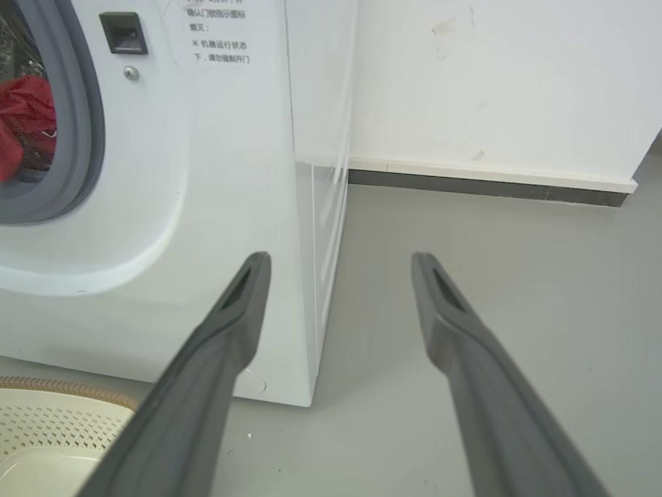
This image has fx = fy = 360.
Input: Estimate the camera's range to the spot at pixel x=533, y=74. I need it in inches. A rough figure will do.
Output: 27 inches.
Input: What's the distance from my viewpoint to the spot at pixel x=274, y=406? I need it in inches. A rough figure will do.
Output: 21 inches.
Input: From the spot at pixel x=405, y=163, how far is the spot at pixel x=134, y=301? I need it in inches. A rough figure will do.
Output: 27 inches.
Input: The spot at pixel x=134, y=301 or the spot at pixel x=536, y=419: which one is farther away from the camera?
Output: The spot at pixel x=134, y=301.
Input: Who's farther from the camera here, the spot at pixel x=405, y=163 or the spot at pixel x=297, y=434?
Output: The spot at pixel x=405, y=163.
